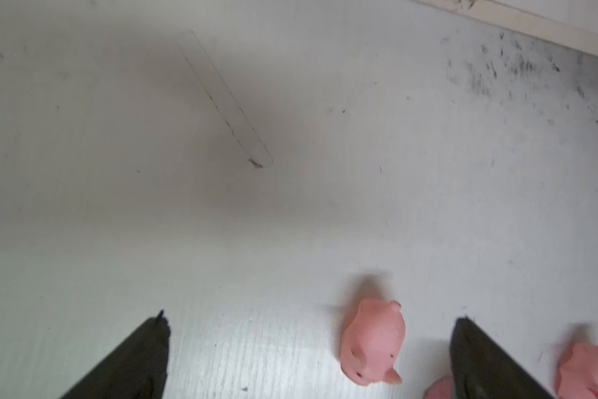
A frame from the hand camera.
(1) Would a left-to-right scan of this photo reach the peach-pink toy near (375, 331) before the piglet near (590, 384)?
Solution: yes
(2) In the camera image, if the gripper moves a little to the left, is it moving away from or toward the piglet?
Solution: away from
